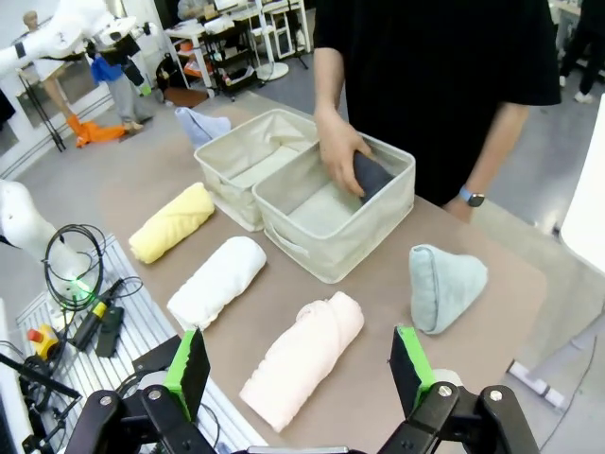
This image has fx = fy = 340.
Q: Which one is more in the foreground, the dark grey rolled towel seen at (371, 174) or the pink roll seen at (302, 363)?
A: the pink roll
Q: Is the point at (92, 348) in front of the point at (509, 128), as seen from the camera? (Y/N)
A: N
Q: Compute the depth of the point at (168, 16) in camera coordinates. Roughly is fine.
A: 3.53 metres
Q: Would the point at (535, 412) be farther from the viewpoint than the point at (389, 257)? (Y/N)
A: Y
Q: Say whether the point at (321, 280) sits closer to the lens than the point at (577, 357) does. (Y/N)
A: Y
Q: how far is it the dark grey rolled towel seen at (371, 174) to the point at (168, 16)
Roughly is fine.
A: 4.31 metres
